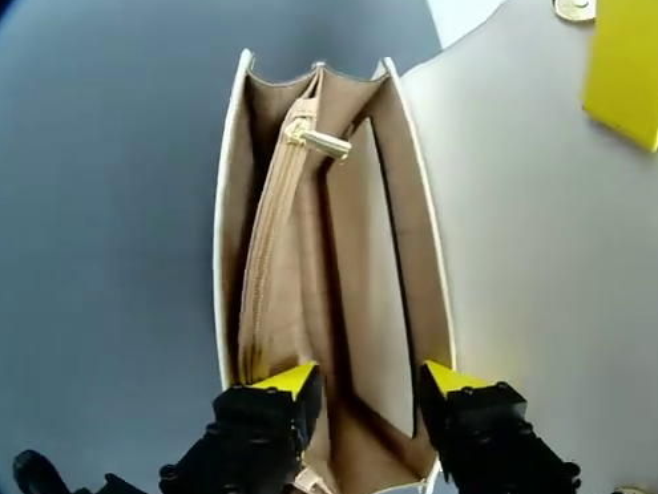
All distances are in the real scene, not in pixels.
Input: What is the direct line distance between the spot at pixel 194,270 and the spot at pixel 305,48?
Output: roughly 23.3 centimetres
Input: how far away is the spot at pixel 161,126 from the spot at pixel 190,403
Output: roughly 19.6 centimetres
Input: What depth would a depth sensor at the camera report for the spot at pixel 152,241?
Output: roughly 16.3 centimetres
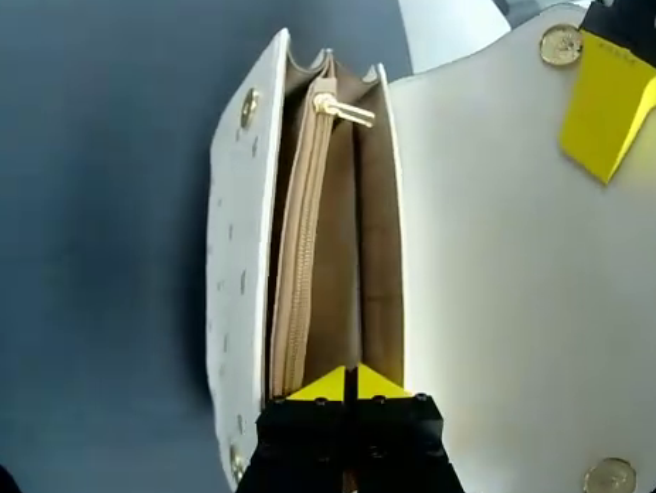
Input: What is the direct line distance between the spot at pixel 496,157 and the zipper located at 303,257?
Output: roughly 8.0 centimetres
Input: how far away is the spot at pixel 449,21 from the spot at pixel 187,318
Output: roughly 51.3 centimetres
Input: What depth would a depth sensor at the camera report for the spot at pixel 230,72?
Output: roughly 22.1 centimetres
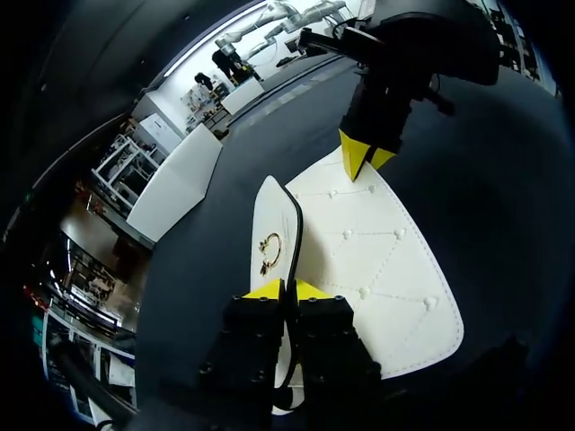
Input: What is the direct line distance between the spot at pixel 149,148 and the spot at pixel 302,65?
Output: roughly 392.3 centimetres
Input: how far away is the spot at pixel 428,194 from the spot at pixel 142,101
Output: roughly 585.6 centimetres
Input: What depth would a depth sensor at the camera report for the spot at pixel 199,116?
Output: roughly 457.9 centimetres
